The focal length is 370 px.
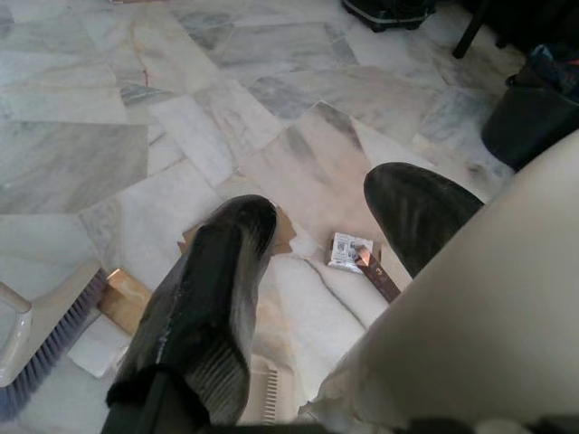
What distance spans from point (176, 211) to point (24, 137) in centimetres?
47.0

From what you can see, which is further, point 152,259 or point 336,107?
point 336,107

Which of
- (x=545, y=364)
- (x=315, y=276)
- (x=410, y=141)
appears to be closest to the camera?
(x=545, y=364)

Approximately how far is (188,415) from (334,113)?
1169 mm

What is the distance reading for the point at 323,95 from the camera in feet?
4.02

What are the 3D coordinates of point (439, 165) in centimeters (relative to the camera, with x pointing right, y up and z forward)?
(45.6, 15.1, 112.2)

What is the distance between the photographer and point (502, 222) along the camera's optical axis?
75 mm

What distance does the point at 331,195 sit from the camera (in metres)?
0.99

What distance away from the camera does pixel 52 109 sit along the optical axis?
3.383 feet

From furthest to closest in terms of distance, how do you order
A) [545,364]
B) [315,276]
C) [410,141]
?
1. [410,141]
2. [315,276]
3. [545,364]

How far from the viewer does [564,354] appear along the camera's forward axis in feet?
0.21

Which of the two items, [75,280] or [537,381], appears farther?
[75,280]

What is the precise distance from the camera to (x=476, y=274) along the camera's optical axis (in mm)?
72

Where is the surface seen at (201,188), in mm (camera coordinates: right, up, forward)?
(-228, 66, 946)

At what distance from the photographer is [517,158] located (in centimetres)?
112.7

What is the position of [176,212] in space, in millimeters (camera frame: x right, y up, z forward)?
(-277, 5, 901)

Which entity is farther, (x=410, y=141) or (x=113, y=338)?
(x=410, y=141)

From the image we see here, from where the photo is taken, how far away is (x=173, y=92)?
3.712 ft

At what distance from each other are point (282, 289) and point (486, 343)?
773 mm

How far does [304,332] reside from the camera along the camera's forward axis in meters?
0.78

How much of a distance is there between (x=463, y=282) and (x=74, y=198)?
3.250ft

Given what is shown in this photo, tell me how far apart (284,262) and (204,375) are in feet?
2.56

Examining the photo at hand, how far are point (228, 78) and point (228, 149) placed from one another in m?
0.32
